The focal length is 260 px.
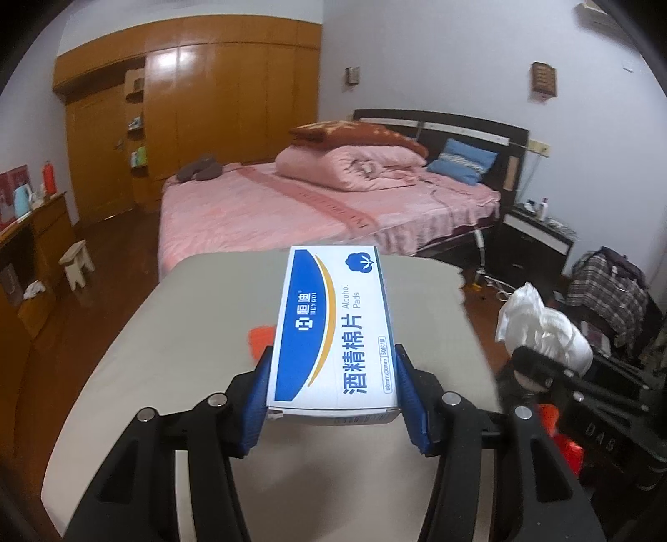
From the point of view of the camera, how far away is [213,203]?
39.36 inches

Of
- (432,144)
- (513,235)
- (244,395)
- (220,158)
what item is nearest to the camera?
(244,395)

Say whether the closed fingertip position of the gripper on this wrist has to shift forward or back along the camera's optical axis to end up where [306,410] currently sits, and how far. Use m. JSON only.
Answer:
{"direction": "back", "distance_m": 0.040}

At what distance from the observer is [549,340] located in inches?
4.56

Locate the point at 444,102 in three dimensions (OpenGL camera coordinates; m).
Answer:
(0.930, 1.520, -1.594)

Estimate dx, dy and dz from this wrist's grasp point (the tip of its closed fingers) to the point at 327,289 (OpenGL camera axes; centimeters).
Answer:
(-0.3, 3.2, -0.3)

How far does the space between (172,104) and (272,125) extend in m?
1.35

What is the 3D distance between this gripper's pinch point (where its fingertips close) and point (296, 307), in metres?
0.03

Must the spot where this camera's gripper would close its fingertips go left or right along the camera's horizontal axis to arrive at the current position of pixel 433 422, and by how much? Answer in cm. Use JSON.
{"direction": "right", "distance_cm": 3.1}

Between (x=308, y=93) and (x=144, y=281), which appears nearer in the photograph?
(x=144, y=281)

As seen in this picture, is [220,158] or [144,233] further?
[220,158]

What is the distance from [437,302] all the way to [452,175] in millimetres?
1484

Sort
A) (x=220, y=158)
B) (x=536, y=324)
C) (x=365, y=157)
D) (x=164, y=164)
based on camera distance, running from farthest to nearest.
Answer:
(x=220, y=158) > (x=164, y=164) > (x=365, y=157) > (x=536, y=324)

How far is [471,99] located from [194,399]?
7.589ft

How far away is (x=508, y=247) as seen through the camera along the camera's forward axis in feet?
4.30

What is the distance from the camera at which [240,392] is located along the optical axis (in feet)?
0.27

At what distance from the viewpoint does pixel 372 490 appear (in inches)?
6.84

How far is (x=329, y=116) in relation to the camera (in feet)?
9.25

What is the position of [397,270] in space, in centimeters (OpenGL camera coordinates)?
(12.4, 2.7, -48.3)

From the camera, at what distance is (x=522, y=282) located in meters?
1.29

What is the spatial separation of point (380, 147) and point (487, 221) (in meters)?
0.86

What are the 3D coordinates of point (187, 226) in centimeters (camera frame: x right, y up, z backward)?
(-51.1, 20.4, -77.8)

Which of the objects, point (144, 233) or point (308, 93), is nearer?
point (144, 233)

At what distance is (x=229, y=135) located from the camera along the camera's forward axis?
99.82 inches

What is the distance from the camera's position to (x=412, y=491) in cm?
17.0

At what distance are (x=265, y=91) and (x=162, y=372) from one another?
11.152 feet

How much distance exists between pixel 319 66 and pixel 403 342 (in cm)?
381.0
